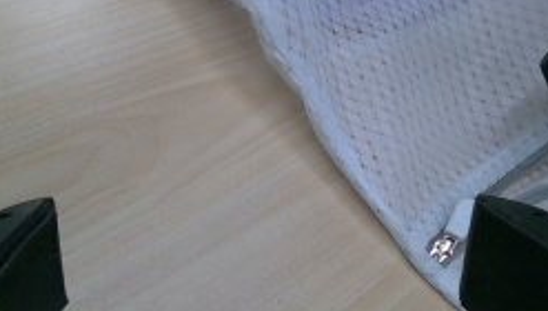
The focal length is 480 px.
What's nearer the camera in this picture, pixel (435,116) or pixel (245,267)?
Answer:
Pixel (245,267)
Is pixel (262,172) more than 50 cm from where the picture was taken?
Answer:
No
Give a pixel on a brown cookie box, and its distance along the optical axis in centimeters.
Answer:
Not in view
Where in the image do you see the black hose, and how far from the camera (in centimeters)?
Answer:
Not in frame
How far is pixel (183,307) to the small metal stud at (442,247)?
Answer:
Roughly 10.9 cm
